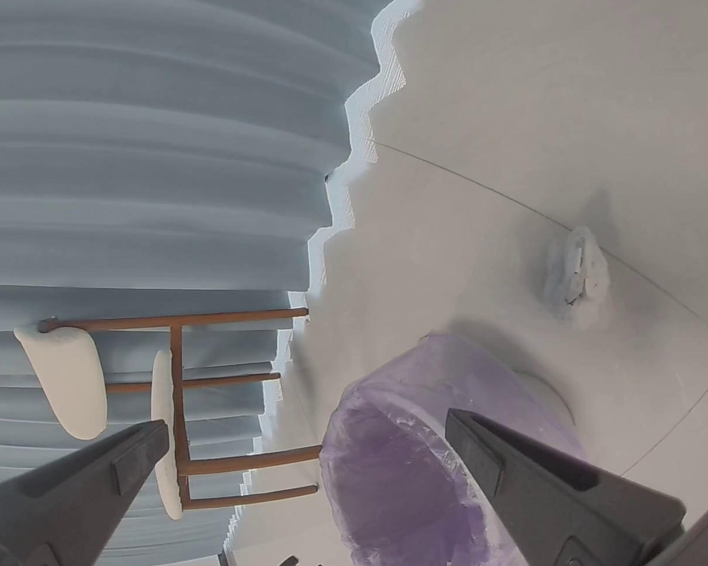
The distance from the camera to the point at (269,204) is 64.7 cm.
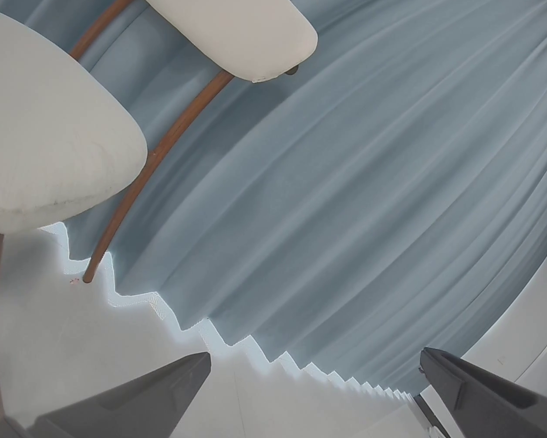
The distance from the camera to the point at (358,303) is 81.4 cm.
